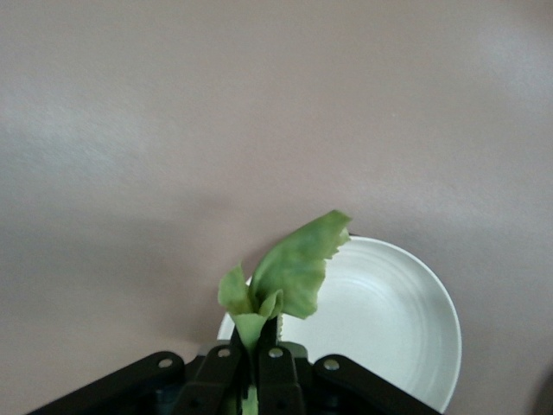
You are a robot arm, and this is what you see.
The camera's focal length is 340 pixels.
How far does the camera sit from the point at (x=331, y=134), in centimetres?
around 27.4 cm
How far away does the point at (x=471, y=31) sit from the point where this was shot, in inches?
around 11.0 in
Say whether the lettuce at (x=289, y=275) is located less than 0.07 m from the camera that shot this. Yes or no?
no
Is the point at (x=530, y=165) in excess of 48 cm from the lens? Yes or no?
no
